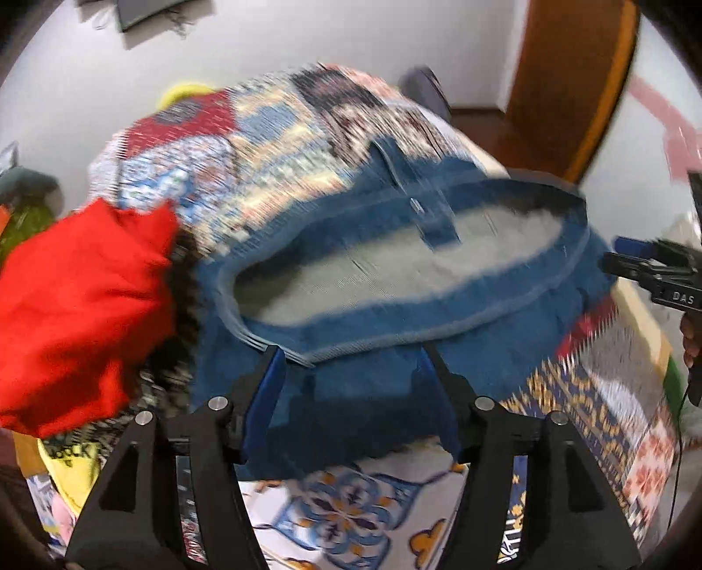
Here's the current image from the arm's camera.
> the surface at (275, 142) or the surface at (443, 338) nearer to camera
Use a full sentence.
Between the surface at (443, 338) and the surface at (275, 142), the nearer to the camera turns out to be the surface at (443, 338).
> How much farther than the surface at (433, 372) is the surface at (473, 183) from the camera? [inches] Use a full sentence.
How much farther the surface at (473, 183) is than the surface at (433, 372) from the camera: 6.9 inches.
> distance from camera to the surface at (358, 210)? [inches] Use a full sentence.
The range from the camera to the surface at (358, 210) is 9.9 inches.
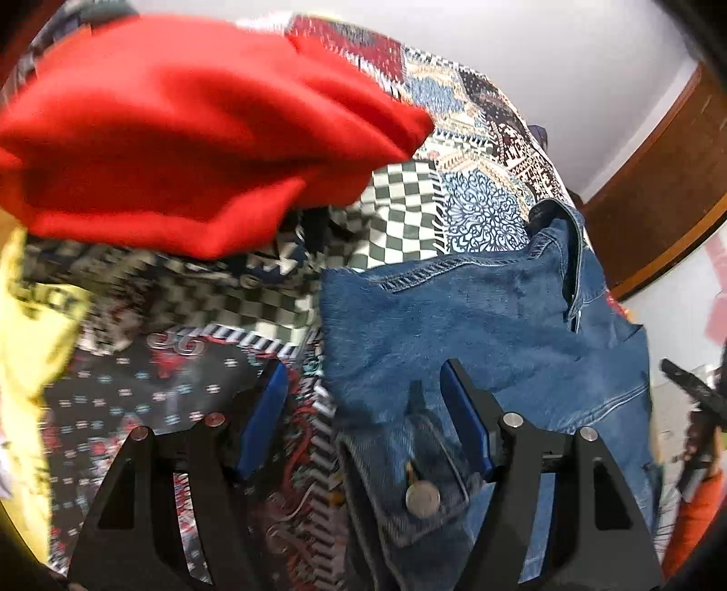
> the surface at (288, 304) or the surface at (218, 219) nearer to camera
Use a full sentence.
Between the surface at (218, 219) and the surface at (288, 304), the nearer to the camera turns out to be the surface at (218, 219).
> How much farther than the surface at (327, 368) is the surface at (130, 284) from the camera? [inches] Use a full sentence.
How much farther the surface at (130, 284) is than the surface at (327, 368) from the camera: 1.7 inches.
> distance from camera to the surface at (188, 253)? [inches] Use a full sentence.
The range from the camera to the surface at (188, 253) is 4.4 inches.
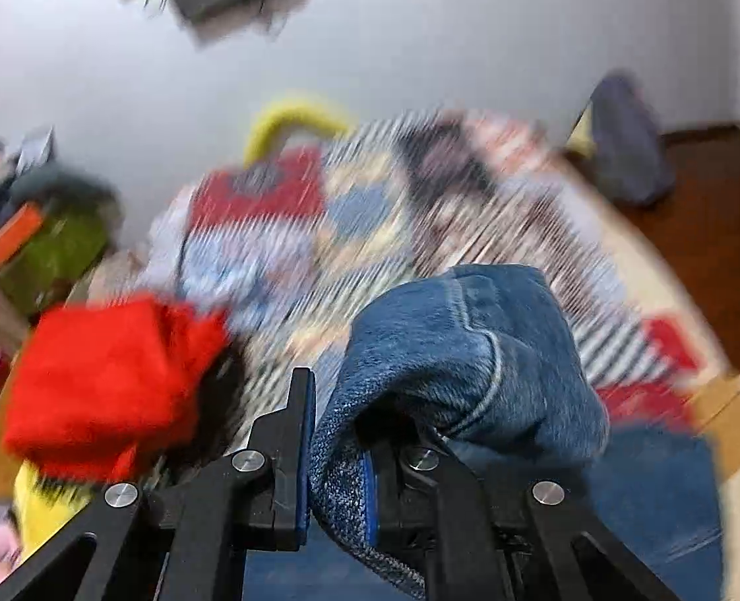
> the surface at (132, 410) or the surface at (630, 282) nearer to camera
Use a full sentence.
Between the surface at (630, 282) and the surface at (132, 410), the nearer to the camera turns out to be the surface at (132, 410).
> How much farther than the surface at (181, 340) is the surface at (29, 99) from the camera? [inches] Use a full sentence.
How much farther the surface at (29, 99) is than the surface at (181, 340) from the camera: 26.4 inches.
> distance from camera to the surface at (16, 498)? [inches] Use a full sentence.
The range from the camera to the surface at (16, 498) is 15.3 inches.
